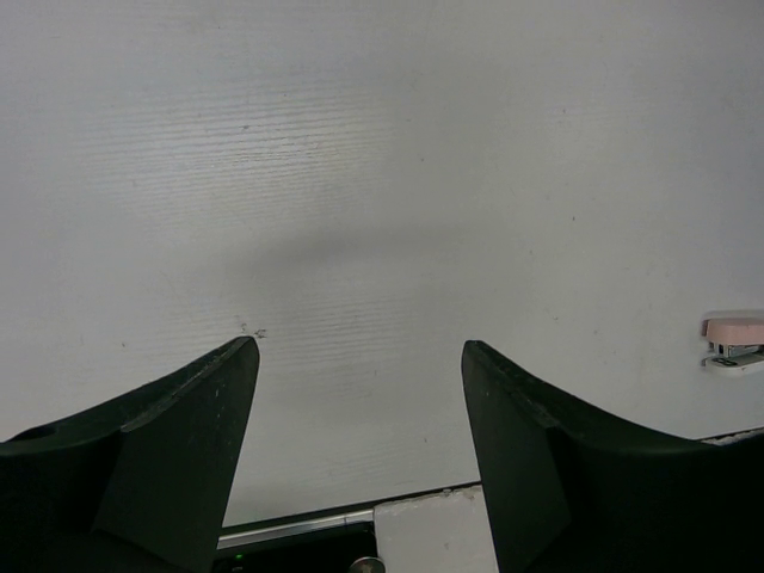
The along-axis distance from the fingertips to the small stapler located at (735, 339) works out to 11.3 centimeters.
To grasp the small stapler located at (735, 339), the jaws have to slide right.
